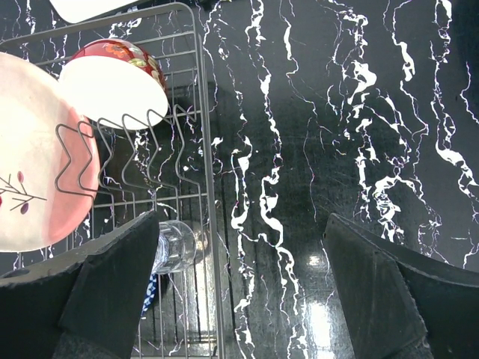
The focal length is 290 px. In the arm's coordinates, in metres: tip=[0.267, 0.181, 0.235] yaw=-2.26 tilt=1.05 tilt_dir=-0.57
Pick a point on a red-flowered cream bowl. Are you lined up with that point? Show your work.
Red-flowered cream bowl: pixel (112, 78)
Spot straight below the gripper: (280, 227)
Gap right in the image ~ -0.164 m
Gap up in the image ~ 0.159 m
Image right, in the arm's axes = (cos(yaw), sin(yaw)) = (cos(-2.26), sin(-2.26)) = (-0.636, -0.772)
Image up, in the arm's axes = (-sin(yaw), cos(yaw)) = (0.772, -0.636)
Move = gap right * image right + gap up * image up = -0.164 * (-0.636, -0.772) + 0.159 * (0.772, -0.636) = (0.227, 0.025) m
New position = tip + move = (0.267, 0.181) + (0.227, 0.025) = (0.494, 0.206) m
Distance to move = sqrt(0.227**2 + 0.025**2) = 0.228 m
Lined up (within 0.02 m)? 0.228 >= 0.02, so no
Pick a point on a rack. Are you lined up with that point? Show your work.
Rack: pixel (150, 171)
Spot straight below the gripper: (280, 227)
Gap right in the image ~ -0.176 m
Gap up in the image ~ 0.079 m
Image right, in the arm's axes = (cos(yaw), sin(yaw)) = (cos(-2.26), sin(-2.26)) = (-0.636, -0.772)
Image up, in the arm's axes = (-sin(yaw), cos(yaw)) = (0.772, -0.636)
Move = gap right * image right + gap up * image up = -0.176 * (-0.636, -0.772) + 0.079 * (0.772, -0.636) = (0.173, 0.086) m
New position = tip + move = (0.267, 0.181) + (0.173, 0.086) = (0.440, 0.267) m
Distance to move = sqrt(0.173**2 + 0.086**2) = 0.193 m
Lined up (within 0.02 m)? 0.193 >= 0.02, so no
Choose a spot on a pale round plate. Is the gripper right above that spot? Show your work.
Pale round plate: pixel (39, 215)
Spot straight below the gripper: (280, 227)
Gap right in the image ~ -0.259 m
Gap up in the image ~ 0.015 m
Image right, in the arm's axes = (cos(yaw), sin(yaw)) = (cos(-2.26), sin(-2.26)) = (-0.636, -0.772)
Image up, in the arm's axes = (-sin(yaw), cos(yaw)) = (0.772, -0.636)
Move = gap right * image right + gap up * image up = -0.259 * (-0.636, -0.772) + 0.015 * (0.772, -0.636) = (0.176, 0.190) m
New position = tip + move = (0.267, 0.181) + (0.176, 0.190) = (0.443, 0.371) m
Distance to move = sqrt(0.176**2 + 0.190**2) = 0.259 m
Lined up (within 0.02 m)? 0.259 >= 0.02, so no
